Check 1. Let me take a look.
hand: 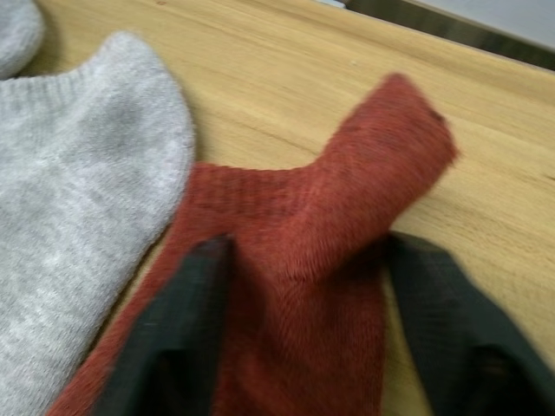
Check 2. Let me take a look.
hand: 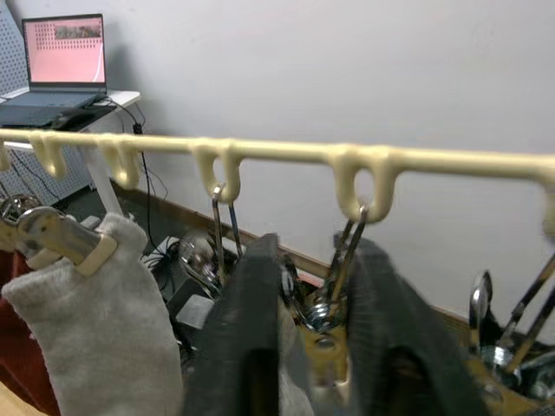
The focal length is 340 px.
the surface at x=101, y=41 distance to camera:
102.7 centimeters
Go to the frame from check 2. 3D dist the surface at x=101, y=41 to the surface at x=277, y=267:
120.7 centimeters
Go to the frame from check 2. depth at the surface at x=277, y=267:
7.6 centimeters
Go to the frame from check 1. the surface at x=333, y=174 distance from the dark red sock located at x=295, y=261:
2.4 centimeters
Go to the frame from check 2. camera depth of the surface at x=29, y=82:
115.2 centimeters
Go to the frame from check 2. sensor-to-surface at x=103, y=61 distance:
103.8 centimeters
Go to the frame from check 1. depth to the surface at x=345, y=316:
8.8 centimeters
